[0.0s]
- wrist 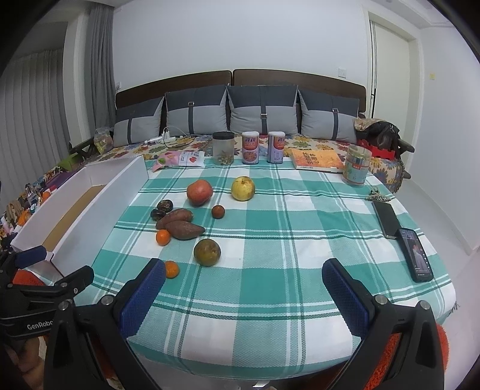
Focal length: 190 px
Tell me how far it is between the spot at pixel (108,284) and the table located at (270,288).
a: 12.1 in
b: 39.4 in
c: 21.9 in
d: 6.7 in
a
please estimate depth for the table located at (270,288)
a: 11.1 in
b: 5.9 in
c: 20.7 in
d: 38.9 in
a
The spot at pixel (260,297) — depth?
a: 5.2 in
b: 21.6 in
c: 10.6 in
c
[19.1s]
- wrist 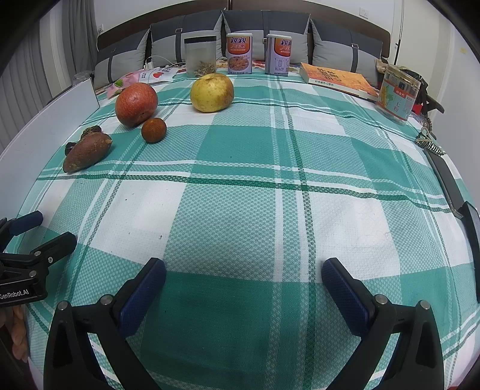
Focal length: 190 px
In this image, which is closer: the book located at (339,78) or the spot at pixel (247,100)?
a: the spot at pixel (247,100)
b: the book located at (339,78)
a
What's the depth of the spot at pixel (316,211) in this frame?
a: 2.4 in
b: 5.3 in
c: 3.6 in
b
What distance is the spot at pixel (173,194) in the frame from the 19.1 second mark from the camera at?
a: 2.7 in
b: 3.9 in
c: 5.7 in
c
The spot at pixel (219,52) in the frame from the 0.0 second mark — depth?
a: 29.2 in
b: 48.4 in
b
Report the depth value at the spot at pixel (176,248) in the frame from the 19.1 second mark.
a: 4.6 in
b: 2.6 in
a
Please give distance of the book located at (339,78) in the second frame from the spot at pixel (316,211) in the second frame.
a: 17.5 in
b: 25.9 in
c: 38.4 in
a
